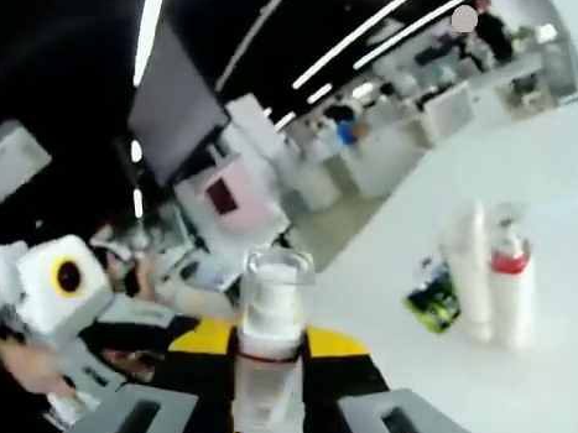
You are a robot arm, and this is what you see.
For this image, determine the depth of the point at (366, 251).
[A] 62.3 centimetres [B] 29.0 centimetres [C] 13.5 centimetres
A
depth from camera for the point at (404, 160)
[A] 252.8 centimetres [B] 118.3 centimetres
A
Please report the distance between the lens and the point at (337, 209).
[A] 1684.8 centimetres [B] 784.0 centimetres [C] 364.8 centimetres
C
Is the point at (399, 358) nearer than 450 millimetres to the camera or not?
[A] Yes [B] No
A
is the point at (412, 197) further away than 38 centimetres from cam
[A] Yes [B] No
A
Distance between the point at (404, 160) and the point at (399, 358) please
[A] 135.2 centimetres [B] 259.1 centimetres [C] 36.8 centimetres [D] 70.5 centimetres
B
